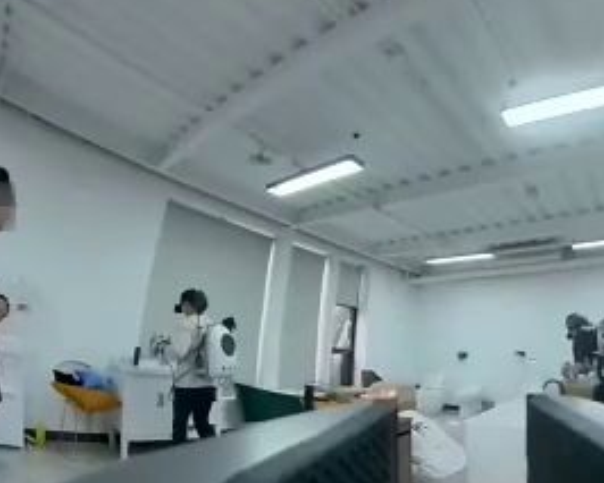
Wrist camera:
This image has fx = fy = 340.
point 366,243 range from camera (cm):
554.6
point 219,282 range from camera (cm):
442.6
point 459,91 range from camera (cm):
208.4
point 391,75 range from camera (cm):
213.5
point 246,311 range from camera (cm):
457.5
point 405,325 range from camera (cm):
563.1
